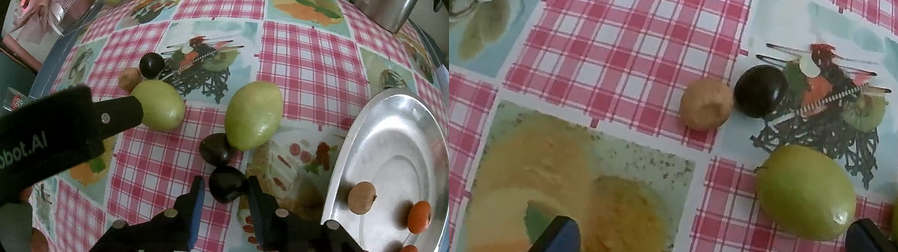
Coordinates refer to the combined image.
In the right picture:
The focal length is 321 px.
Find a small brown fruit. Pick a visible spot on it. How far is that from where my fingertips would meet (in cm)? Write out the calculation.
Where the fingertips would meet: pixel (709, 208), depth ~ 13.1 cm
Small brown fruit: pixel (706, 103), depth ~ 14.9 cm
Forward = object depth - fingertip depth = 14.9 - 13.1 = 1.8 cm
Right of the fingertips ~ -0.2 cm
Down from the fingertips ~ -4.5 cm
Straight-line distance = sqrt(forward**2 + right**2 + down**2) = sqrt(1.8**2 + (-0.2)**2 + (-4.5)**2) = 4.9 cm
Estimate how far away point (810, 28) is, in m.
0.196
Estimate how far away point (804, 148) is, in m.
0.140
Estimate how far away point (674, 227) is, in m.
0.151
